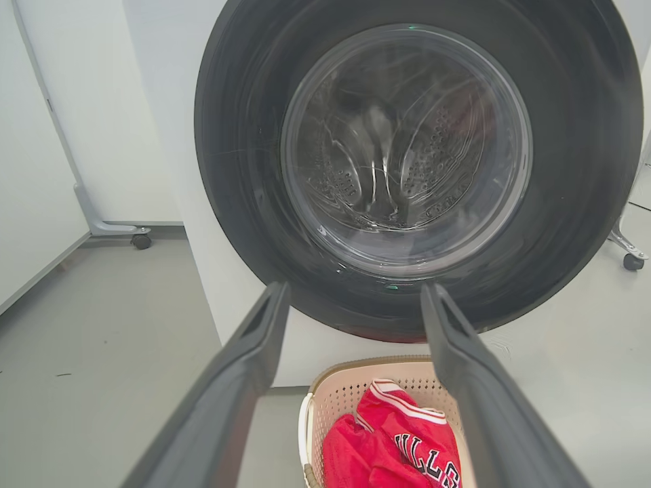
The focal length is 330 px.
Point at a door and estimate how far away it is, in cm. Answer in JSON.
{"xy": [239, 169], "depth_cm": 40.1}
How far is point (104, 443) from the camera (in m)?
0.564
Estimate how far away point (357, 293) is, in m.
0.474
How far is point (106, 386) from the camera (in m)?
0.666
